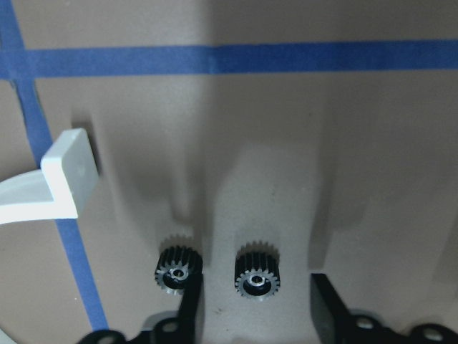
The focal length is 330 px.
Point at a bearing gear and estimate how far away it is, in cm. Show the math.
Location: (180, 261)
Edges: (160, 286), (192, 250)
Span in the image = √((192 − 160)² + (286 − 250)²) = 48 px
Real span ≈ 2.2 cm
Depth = focal length × real span / span in the image = 330 × 2.2 / 48 = 15.1 cm
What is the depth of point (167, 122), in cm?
12.9
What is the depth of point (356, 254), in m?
0.158
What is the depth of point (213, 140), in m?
0.133
